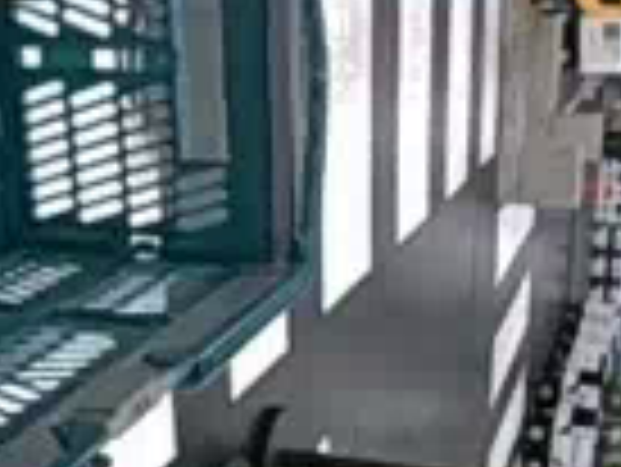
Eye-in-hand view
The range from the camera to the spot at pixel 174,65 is 44 cm.
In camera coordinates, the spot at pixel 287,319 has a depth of 303 cm.
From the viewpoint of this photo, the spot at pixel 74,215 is 48 cm away.
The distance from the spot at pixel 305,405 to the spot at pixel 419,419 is 181 cm.
